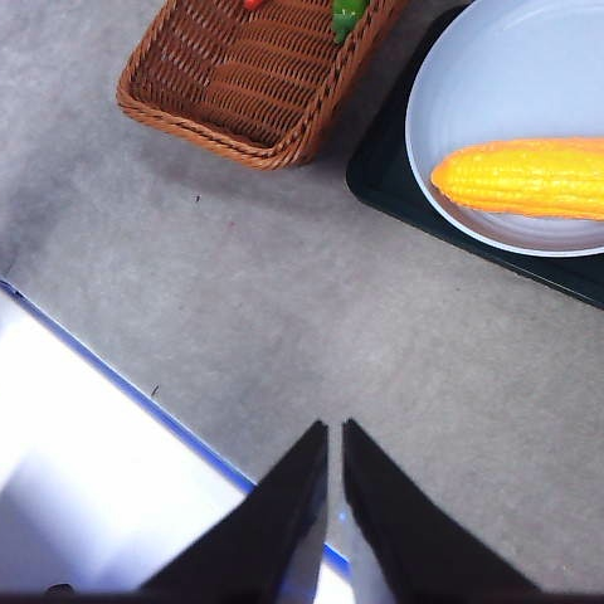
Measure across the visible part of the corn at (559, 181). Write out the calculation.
Physical span ~ 4.2 cm
Endpoints: (556, 215), (563, 139)
Apparent span = sqrt((563 - 556)**2 + (215 - 139)**2) = 76 px
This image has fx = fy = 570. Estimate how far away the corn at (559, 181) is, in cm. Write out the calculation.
Depth = focal length * physical span / apparent span = 570 * 4.2 / 76 = 31.5 cm
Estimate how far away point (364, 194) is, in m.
0.399
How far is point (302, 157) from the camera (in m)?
0.382
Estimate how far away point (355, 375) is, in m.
0.368
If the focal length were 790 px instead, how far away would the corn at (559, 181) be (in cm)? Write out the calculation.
Depth = focal length * physical span / apparent span = 790 * 4.2 / 76 = 43.7 cm
